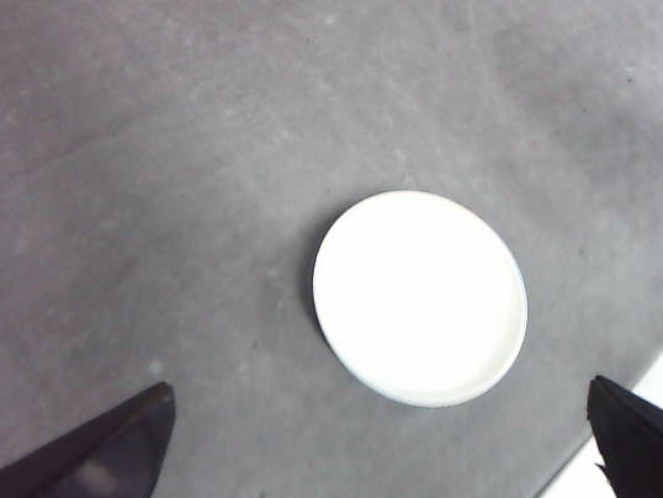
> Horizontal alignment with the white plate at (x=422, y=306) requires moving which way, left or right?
Right, no doubt.
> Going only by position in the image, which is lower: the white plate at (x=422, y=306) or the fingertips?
The fingertips are lower in the image.
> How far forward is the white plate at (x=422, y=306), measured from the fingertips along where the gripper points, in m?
Approximately 0.371 m.
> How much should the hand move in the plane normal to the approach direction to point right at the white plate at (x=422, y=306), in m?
Go 0.035 m right and 0.153 m down.
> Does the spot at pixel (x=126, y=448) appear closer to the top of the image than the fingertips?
No.
